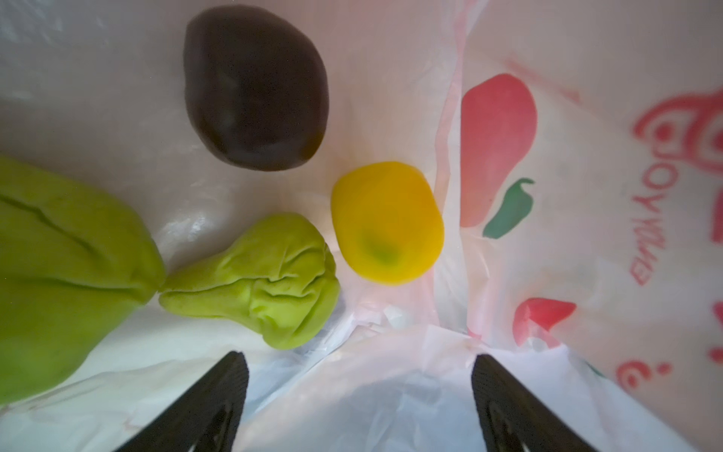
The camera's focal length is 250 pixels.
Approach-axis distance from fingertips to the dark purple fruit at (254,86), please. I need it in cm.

3.9 cm

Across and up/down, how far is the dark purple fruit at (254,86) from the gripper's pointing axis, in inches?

Left 1.5 in and up 3.5 in

